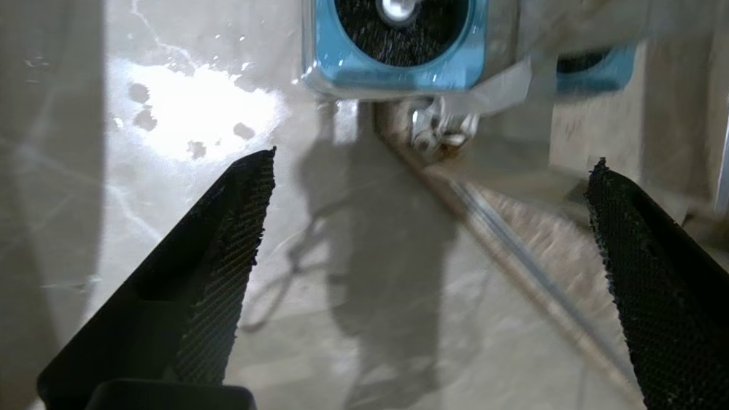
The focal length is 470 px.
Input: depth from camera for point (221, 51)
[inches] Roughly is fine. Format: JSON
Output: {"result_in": 16}
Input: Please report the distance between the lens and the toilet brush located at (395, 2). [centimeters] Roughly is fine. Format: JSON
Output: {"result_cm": 27}
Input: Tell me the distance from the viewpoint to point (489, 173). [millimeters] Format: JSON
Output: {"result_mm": 304}
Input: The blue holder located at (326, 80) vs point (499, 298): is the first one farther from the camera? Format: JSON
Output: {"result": false}
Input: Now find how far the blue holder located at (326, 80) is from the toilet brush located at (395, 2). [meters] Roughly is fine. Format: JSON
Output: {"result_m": 0.06}
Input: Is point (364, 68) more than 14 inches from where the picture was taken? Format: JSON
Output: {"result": false}
